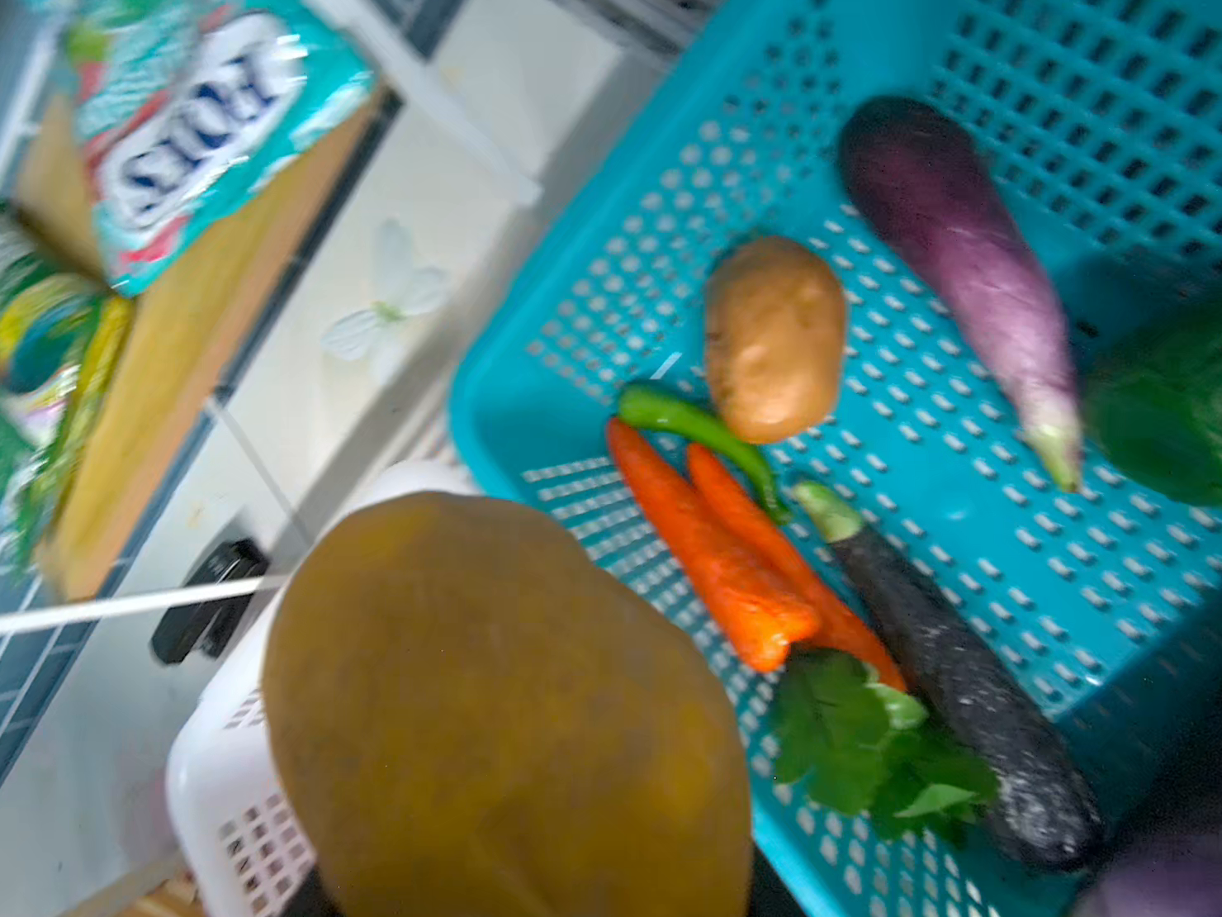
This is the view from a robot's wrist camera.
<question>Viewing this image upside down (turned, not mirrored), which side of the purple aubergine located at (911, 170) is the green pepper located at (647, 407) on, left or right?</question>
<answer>Right.</answer>
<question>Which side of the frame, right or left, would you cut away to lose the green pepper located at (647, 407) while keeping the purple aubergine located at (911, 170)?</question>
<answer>Left.</answer>
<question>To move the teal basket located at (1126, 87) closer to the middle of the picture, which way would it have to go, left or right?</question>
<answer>Left.</answer>
